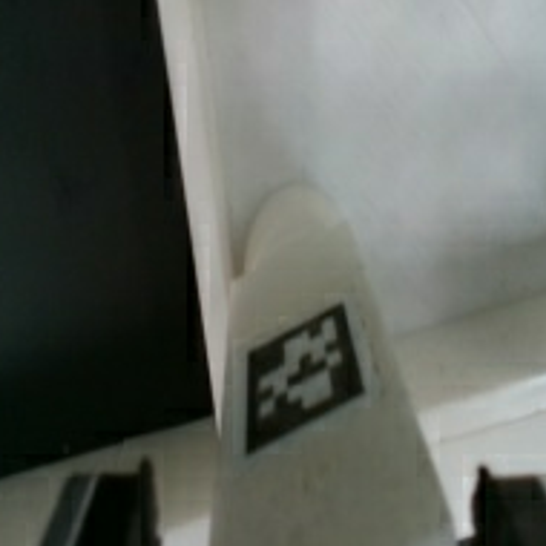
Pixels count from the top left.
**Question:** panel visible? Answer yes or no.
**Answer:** Yes

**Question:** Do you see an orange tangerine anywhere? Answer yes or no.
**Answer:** No

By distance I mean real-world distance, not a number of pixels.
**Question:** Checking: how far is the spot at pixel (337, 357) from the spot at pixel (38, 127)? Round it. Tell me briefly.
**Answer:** Approximately 10 cm.

